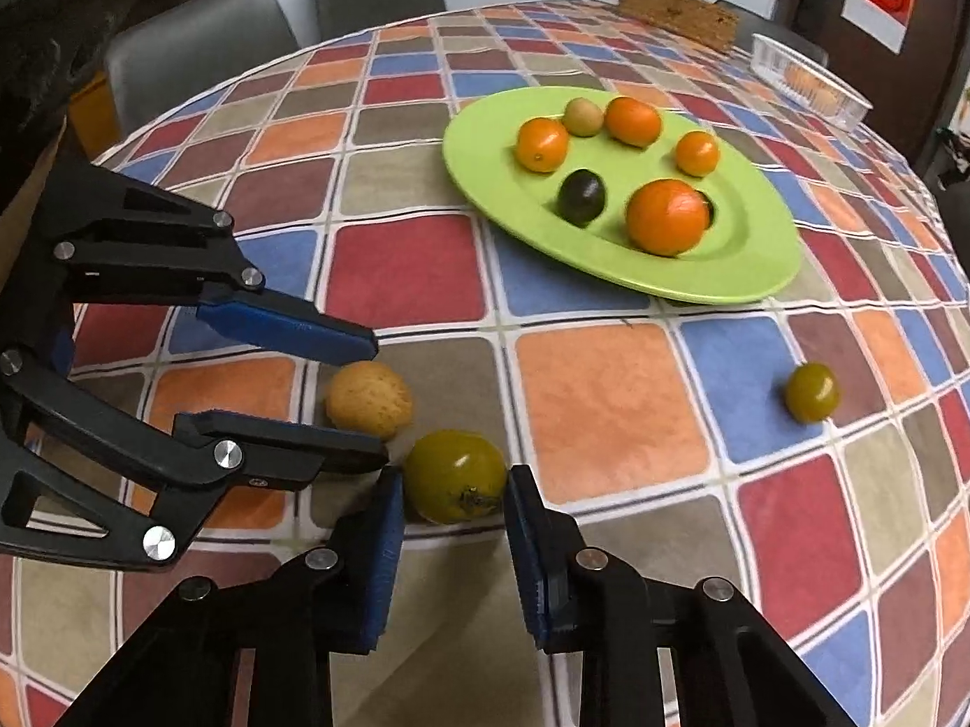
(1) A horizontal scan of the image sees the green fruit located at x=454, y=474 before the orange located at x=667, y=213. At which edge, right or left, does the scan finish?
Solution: right
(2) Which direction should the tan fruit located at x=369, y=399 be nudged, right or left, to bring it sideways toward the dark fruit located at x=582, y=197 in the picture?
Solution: right
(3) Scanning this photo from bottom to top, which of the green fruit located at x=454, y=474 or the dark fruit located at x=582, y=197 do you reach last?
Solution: the dark fruit
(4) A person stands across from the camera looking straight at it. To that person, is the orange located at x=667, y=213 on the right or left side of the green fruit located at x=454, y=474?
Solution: left
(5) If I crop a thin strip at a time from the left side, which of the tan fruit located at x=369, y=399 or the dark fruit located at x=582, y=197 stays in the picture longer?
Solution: the dark fruit
